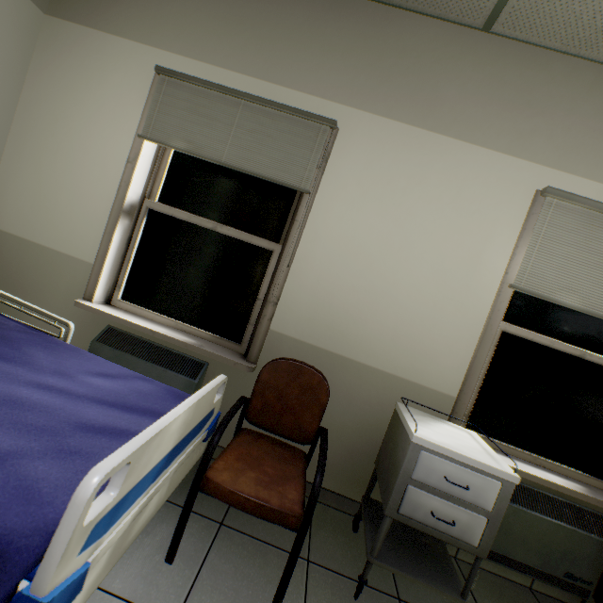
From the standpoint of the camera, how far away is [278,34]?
207cm

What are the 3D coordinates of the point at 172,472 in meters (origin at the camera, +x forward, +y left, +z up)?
(1.19, 0.51, -0.68)

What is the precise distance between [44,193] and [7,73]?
2.71 ft

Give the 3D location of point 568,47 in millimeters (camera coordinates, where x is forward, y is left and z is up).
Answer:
(1855, -1644, 1563)

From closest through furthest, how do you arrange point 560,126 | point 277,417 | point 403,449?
point 403,449 < point 277,417 < point 560,126

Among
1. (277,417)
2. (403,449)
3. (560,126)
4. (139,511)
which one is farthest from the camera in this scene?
(560,126)

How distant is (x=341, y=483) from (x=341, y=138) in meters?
2.36

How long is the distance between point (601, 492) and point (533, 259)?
1.62 m

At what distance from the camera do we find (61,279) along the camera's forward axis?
2229 mm

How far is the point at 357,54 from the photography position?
2.02 metres

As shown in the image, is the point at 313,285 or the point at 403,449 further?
the point at 313,285

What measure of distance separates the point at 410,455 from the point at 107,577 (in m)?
1.37

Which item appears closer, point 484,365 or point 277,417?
point 277,417

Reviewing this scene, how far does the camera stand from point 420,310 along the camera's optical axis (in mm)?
2016

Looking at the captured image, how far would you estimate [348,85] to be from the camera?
6.67 ft

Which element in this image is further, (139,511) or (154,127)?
(154,127)

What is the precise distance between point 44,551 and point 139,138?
2.30 metres

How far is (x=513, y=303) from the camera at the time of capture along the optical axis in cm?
213

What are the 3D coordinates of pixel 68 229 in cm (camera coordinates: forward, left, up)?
(222, 172, 53)

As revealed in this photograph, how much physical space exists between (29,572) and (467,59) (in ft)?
9.95

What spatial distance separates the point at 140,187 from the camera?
7.34 feet

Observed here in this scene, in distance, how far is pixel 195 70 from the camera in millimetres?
2119

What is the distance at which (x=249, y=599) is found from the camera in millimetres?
1309
